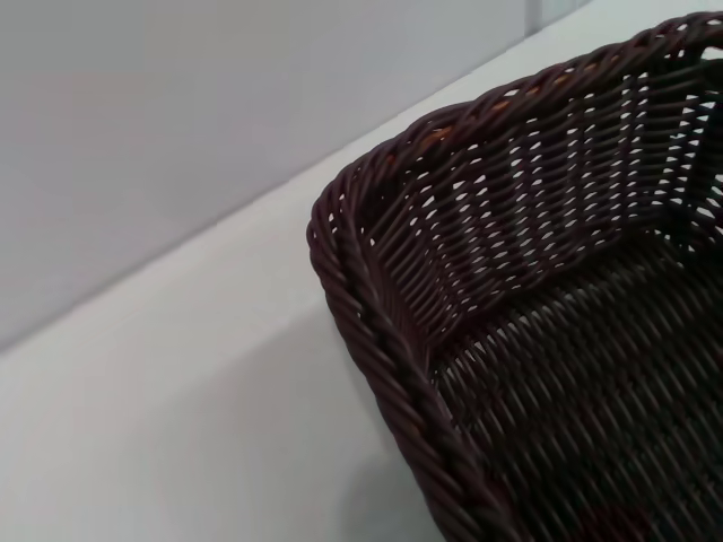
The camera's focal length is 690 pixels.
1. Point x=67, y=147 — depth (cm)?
38.5 cm
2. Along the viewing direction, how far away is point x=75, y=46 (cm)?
35.1 cm
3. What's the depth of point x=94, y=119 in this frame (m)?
0.383 m
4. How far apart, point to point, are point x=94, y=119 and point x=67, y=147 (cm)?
2.2 cm
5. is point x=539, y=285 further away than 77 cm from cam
no
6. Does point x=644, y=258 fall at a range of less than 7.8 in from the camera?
no
